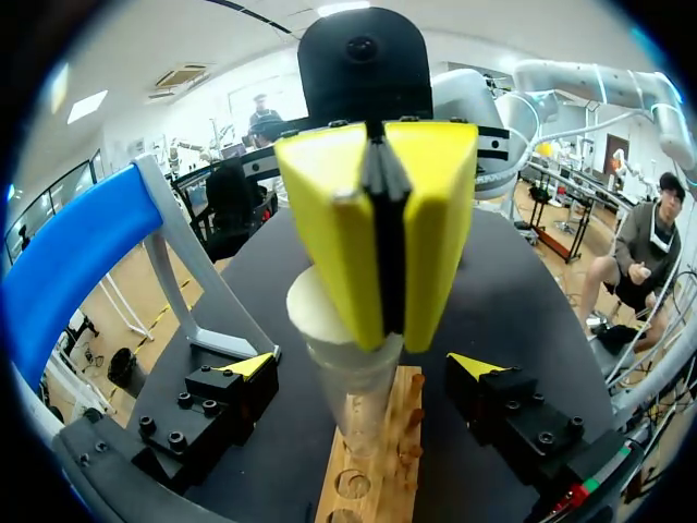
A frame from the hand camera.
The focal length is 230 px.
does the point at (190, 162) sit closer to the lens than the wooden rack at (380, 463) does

no

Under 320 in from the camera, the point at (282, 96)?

yes

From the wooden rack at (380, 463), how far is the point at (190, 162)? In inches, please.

about 132.4 in

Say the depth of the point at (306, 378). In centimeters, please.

about 25.1 cm

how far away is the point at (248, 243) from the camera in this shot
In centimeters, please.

about 52.5 cm

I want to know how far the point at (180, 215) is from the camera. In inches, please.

about 6.2 in

